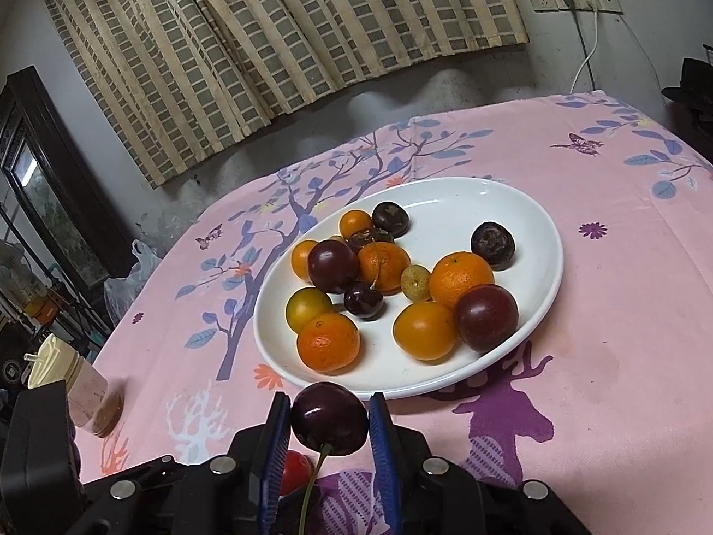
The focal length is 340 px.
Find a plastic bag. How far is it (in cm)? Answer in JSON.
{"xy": [131, 279], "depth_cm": 117.4}
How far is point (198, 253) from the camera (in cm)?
55.4
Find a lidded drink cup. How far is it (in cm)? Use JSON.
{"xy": [71, 383], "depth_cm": 28.7}
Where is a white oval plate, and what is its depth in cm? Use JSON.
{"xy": [540, 274], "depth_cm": 19.5}
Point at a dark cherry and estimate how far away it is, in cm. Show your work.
Position in the image: (329, 419)
Edges: (322, 451), (338, 385)
Apparent span = √((338 - 322)² + (451 - 385)²) = 68 px
Actual span ≈ 2.5 cm
Distance = focal length × actual span / apparent span = 340 × 2.5 / 68 = 12.5 cm
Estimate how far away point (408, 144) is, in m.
0.467
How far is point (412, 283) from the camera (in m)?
0.236
